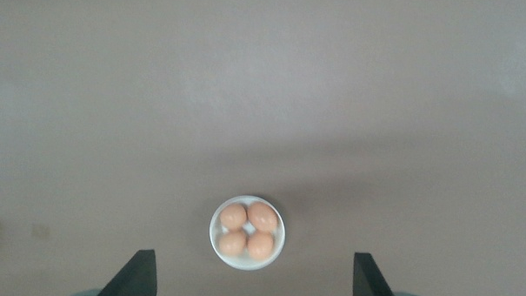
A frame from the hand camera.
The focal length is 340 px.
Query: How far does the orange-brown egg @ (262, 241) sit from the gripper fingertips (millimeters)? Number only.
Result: 392
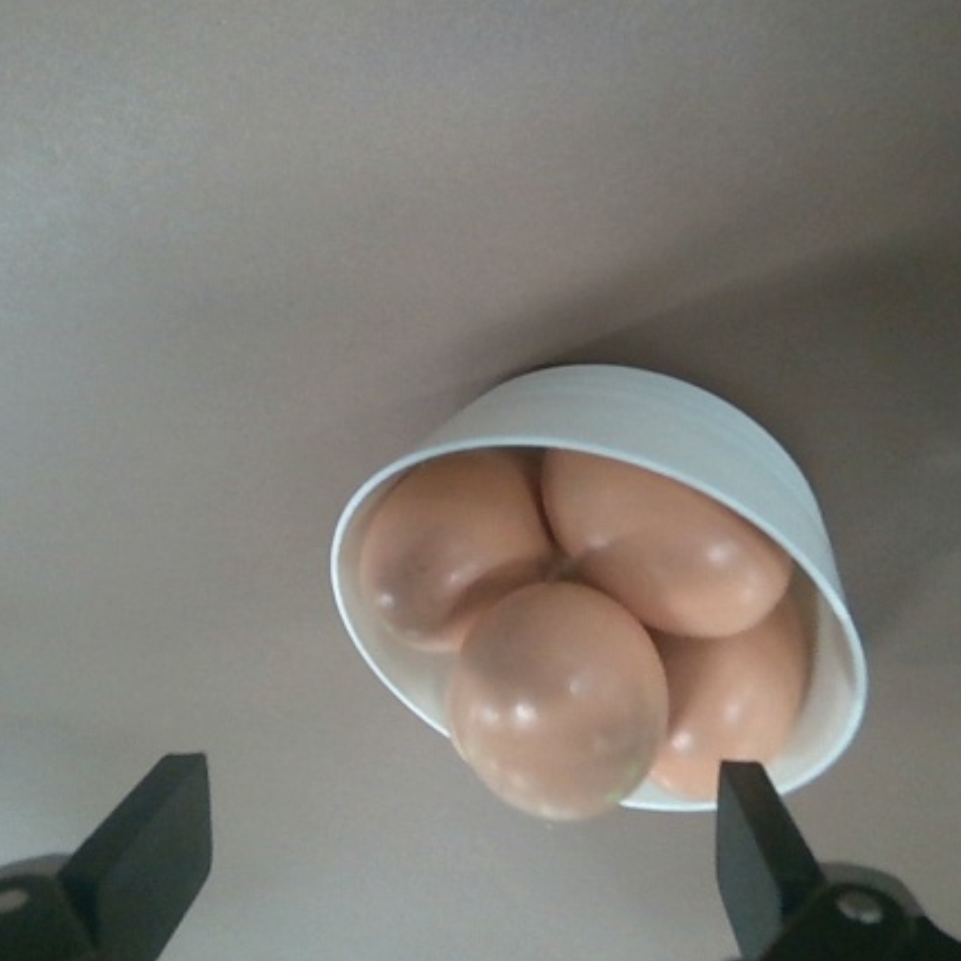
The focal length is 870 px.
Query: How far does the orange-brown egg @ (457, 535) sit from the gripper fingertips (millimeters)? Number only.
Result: 49
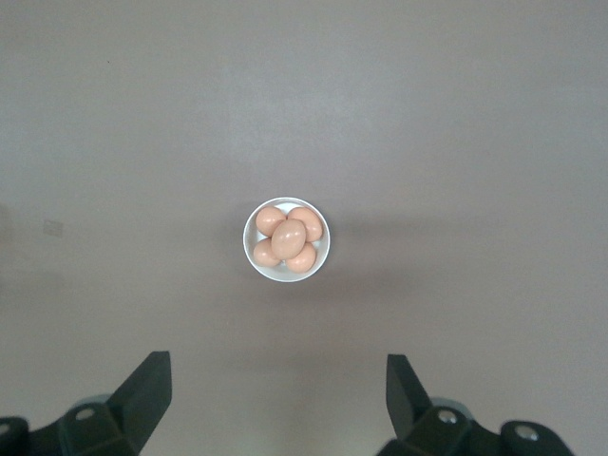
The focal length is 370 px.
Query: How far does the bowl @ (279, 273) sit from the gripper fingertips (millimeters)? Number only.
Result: 359
